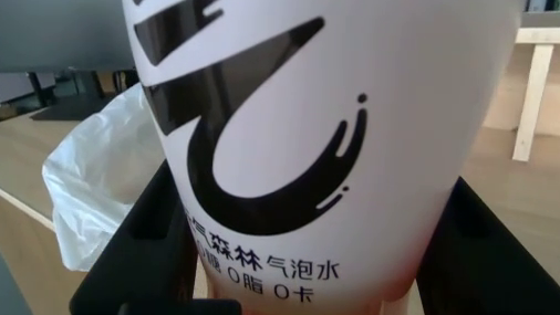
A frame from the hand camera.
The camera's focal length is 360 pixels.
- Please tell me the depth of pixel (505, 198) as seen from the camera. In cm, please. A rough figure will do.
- About 44 cm
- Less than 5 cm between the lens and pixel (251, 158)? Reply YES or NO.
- NO
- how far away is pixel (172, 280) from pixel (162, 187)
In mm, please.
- About 29 mm
